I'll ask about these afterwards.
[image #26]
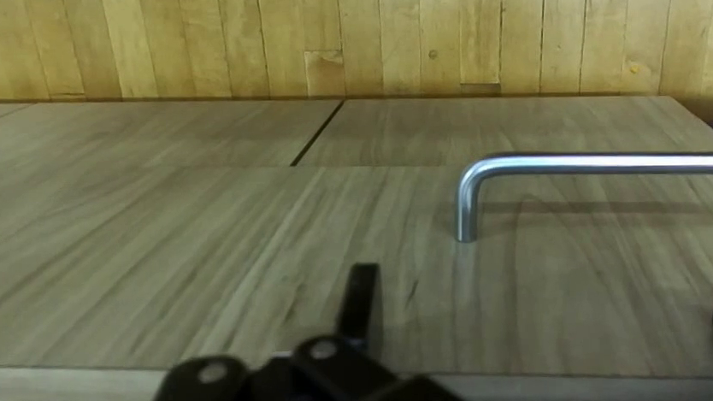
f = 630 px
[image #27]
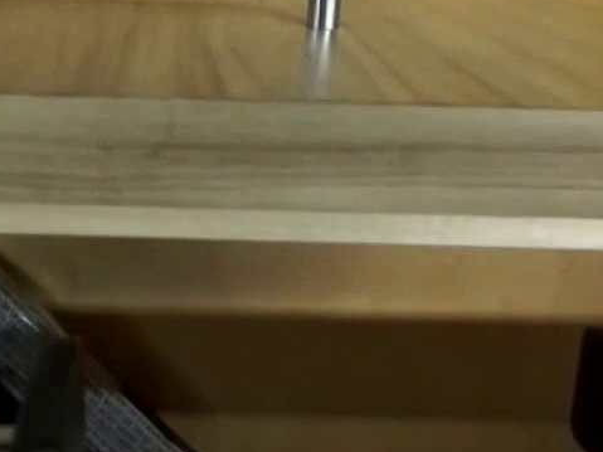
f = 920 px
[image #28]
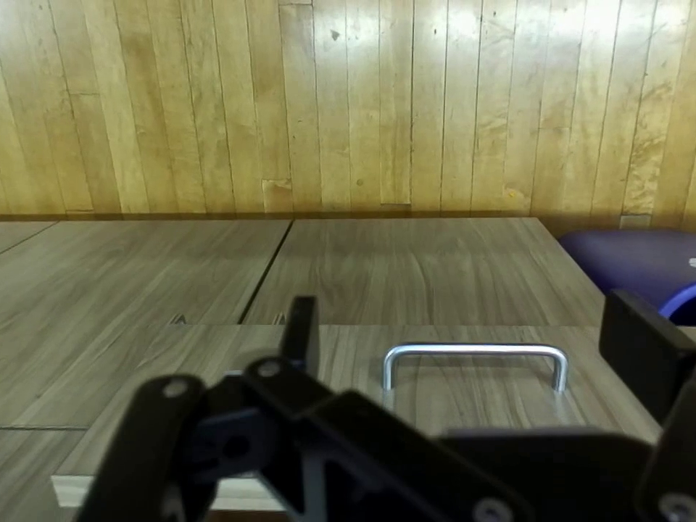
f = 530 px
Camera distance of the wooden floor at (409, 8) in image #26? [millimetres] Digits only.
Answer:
905
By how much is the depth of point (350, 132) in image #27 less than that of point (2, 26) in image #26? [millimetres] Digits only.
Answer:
845
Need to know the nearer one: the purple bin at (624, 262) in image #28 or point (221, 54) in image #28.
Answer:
purple bin at (624, 262) in image #28
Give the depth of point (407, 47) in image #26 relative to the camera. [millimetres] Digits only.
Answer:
923
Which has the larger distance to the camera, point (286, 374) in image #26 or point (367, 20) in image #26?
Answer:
point (367, 20) in image #26
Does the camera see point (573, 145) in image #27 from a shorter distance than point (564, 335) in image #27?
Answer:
yes
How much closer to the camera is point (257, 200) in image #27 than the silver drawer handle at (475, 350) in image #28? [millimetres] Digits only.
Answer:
172
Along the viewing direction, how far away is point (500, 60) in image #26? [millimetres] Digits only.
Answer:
908
